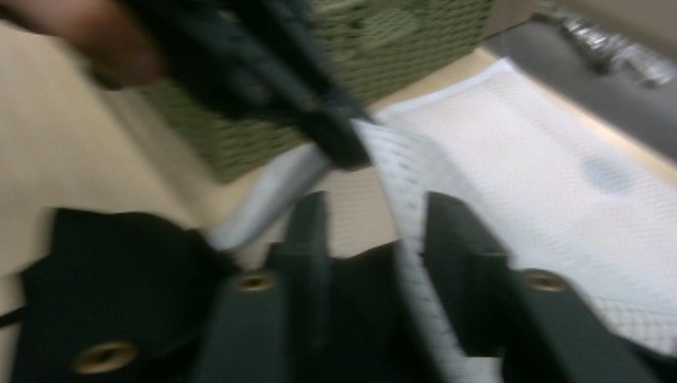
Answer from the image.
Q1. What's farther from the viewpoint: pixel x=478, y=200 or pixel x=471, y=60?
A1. pixel x=471, y=60

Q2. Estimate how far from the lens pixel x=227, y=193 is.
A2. approx. 11.7 inches

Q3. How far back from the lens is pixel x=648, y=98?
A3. approx. 73.3 inches

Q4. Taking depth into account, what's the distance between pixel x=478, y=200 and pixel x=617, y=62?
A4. approx. 87.3 inches

